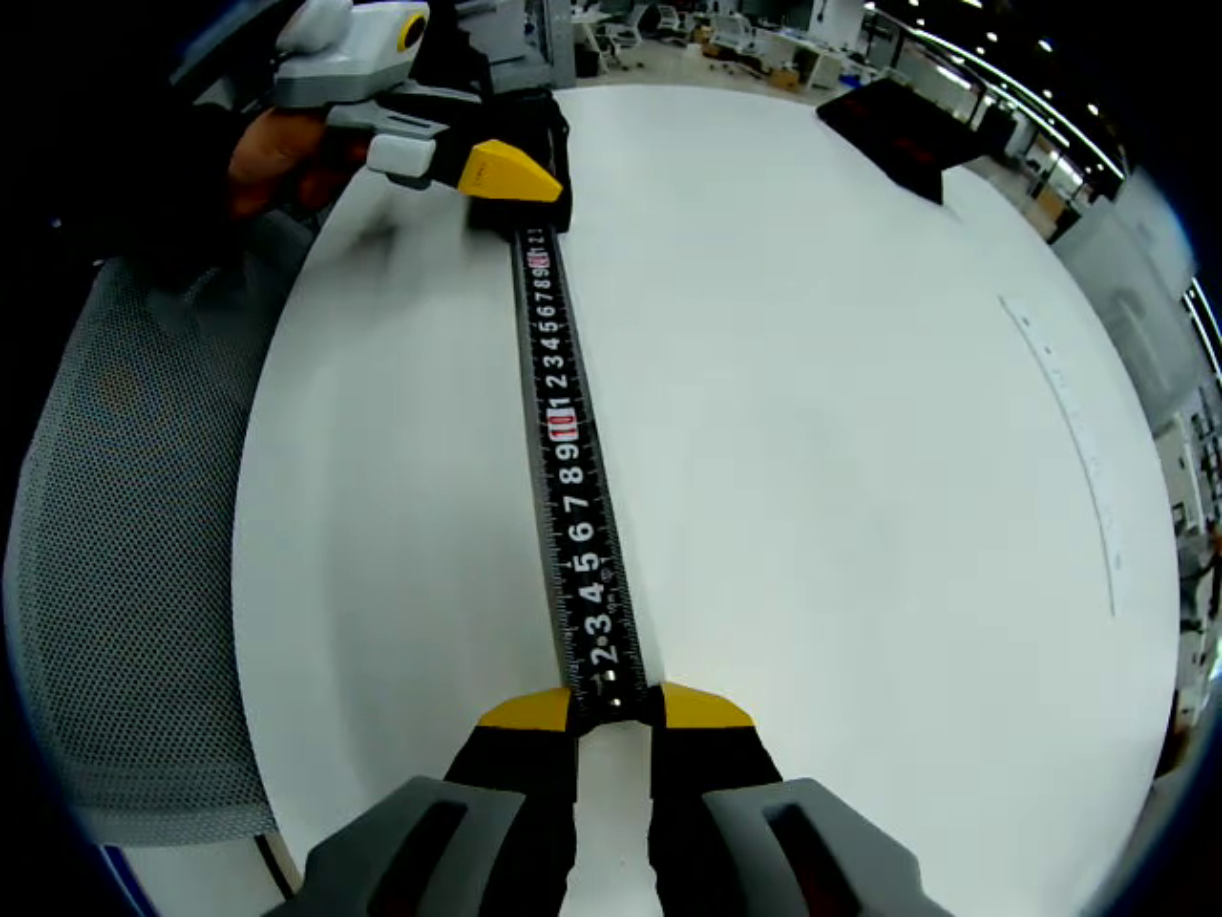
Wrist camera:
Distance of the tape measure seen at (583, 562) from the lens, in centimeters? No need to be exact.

12 cm

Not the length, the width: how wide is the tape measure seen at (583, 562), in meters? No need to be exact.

0.02 m

